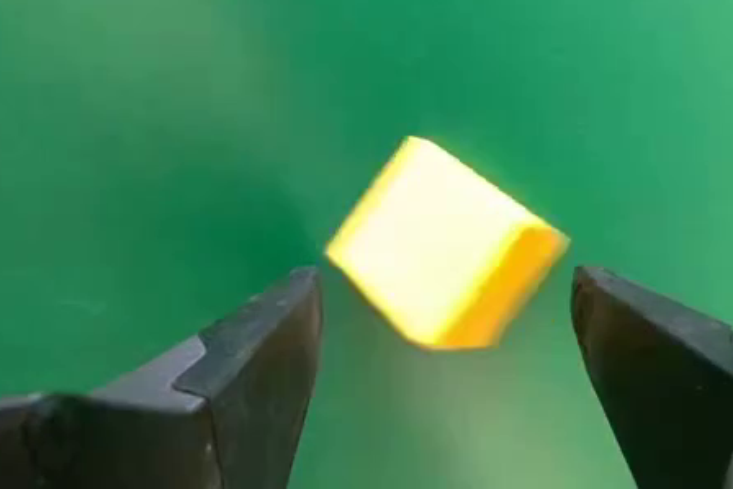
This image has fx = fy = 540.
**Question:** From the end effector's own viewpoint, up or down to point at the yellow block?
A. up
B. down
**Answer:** A.

